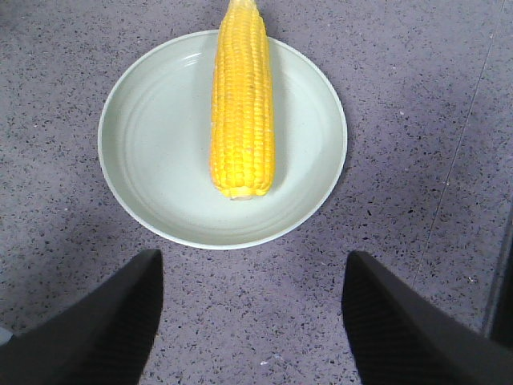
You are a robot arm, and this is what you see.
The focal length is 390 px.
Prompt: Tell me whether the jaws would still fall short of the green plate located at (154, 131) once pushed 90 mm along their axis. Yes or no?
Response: Yes

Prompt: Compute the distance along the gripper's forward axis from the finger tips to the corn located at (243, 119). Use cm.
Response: 17 cm along the approach axis.

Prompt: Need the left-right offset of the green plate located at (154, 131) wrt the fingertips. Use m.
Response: 0.08 m left, approximately.

